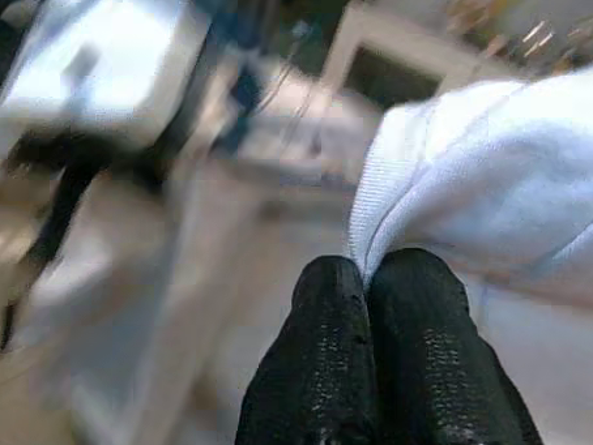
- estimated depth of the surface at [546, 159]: 3 inches.
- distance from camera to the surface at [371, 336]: 3 inches.
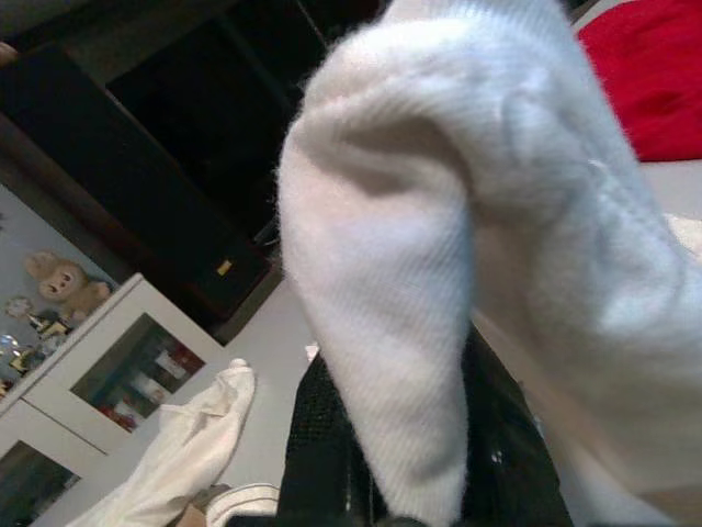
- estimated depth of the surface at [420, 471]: 2 inches.
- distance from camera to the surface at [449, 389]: 2 inches.
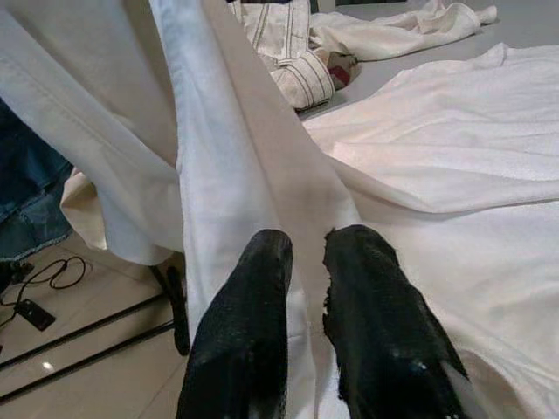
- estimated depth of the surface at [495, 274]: 8 inches.
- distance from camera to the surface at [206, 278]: 5 inches.
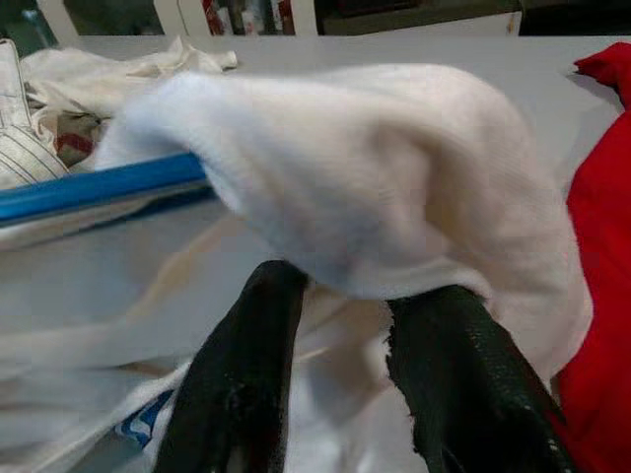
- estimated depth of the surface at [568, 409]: 6 inches.
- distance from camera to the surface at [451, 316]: 3 inches.
